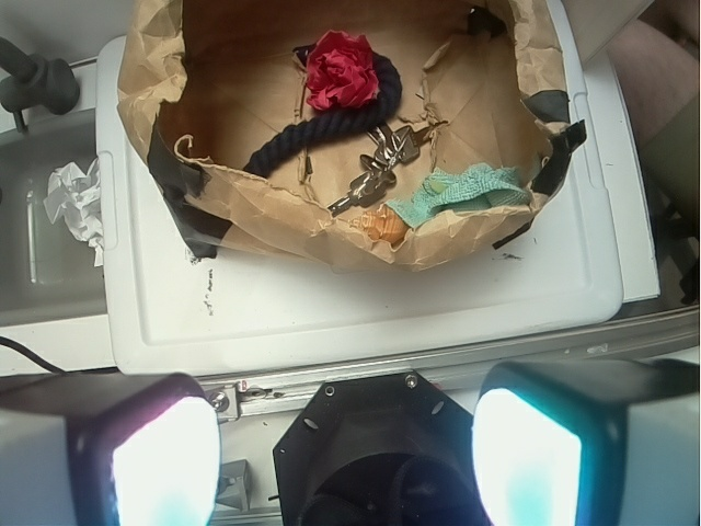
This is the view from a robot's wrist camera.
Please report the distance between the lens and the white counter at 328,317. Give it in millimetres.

286 millimetres.

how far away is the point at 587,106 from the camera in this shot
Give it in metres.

0.285 metres.

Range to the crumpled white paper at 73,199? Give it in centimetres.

31.1 centimetres.

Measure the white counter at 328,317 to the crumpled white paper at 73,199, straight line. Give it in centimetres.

25.1 centimetres.

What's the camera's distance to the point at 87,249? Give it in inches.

12.1 inches.

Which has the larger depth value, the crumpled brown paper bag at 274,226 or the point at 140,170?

The point at 140,170.

